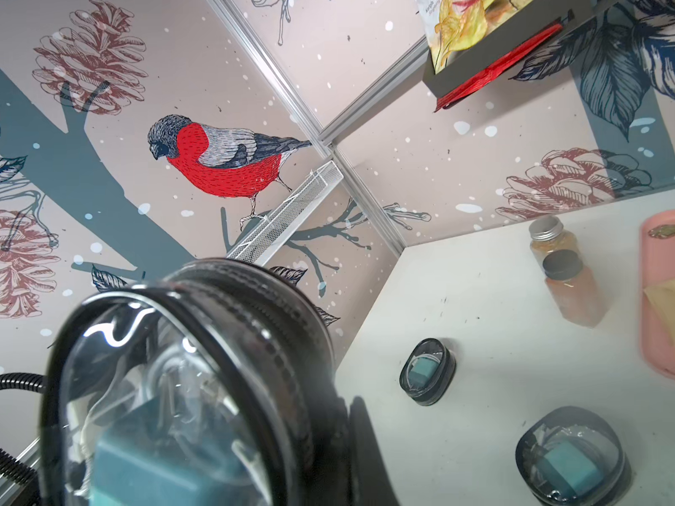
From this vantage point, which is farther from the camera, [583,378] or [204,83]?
[204,83]

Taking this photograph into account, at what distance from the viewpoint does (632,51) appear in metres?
0.413

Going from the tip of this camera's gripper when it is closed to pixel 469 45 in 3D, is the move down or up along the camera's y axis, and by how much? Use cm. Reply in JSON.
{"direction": "up", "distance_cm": 32.1}

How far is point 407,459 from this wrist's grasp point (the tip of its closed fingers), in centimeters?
43.7

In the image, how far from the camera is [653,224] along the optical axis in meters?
0.420

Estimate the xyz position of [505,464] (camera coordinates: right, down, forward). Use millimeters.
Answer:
(212, 248, 351)

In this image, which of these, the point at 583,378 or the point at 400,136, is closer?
the point at 583,378

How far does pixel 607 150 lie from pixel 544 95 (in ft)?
0.498

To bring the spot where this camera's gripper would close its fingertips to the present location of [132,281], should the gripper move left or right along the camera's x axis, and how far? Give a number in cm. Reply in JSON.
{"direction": "left", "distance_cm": 39.4}

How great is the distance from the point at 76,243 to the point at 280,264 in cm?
38.6

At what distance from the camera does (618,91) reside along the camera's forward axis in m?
0.449

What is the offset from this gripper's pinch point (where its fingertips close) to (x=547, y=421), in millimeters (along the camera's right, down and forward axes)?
(242, 134, 229)

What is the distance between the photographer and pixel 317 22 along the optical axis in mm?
639

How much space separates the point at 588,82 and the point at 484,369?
485 millimetres

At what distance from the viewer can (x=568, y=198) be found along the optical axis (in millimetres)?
588

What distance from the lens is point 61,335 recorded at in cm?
11.0

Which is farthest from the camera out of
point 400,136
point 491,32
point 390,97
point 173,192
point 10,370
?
point 400,136

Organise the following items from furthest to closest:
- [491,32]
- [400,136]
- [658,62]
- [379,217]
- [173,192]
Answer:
[379,217] > [400,136] > [173,192] > [658,62] > [491,32]

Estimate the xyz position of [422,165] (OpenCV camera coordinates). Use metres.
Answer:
(0.224, -0.216, 0.737)

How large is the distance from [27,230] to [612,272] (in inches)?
36.92

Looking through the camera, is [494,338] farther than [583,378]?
Yes

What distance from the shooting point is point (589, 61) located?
1.459ft

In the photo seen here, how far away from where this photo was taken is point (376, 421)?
0.528 m

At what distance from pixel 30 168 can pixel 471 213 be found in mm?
911

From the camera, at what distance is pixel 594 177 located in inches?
21.18

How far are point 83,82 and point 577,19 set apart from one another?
797mm

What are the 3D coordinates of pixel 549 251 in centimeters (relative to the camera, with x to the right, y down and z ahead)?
(32.4, -0.3, 42.1)
